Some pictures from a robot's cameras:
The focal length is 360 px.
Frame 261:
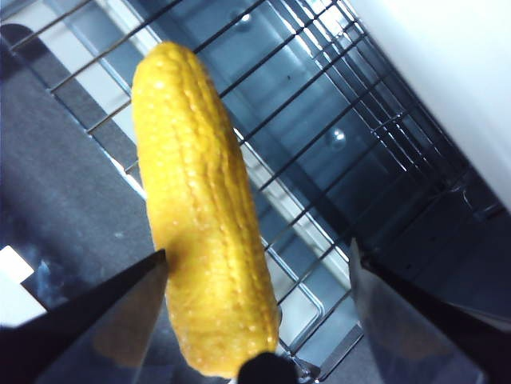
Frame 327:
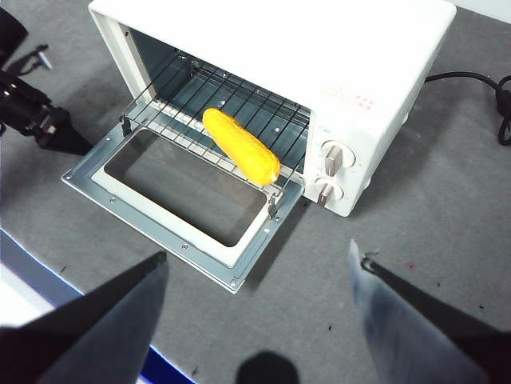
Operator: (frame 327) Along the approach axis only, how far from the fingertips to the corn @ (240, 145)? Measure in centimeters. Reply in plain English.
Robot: The axial distance from the jaws to the corn @ (240, 145) is 30.1 cm.
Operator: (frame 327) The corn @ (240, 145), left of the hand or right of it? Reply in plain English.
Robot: The side of the gripper that the corn @ (240, 145) is on is the left.
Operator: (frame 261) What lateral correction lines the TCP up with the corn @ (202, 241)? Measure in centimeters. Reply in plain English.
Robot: The arm's lateral step to align the jaws with the corn @ (202, 241) is 1.9 cm left.
